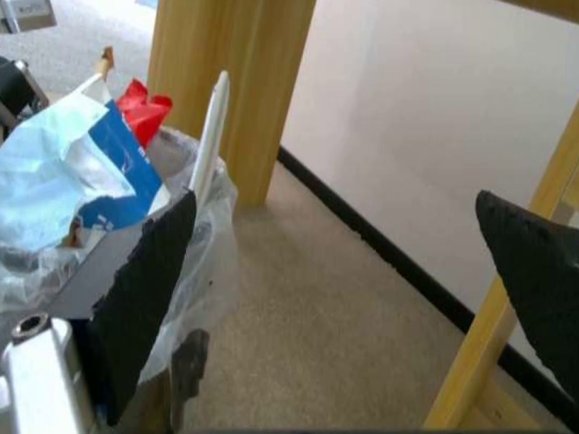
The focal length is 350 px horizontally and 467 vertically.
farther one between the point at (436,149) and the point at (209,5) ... The point at (436,149).
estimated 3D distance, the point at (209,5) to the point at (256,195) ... 508 millimetres.
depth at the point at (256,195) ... 1187 millimetres.
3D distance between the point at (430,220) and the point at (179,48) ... 797 millimetres.
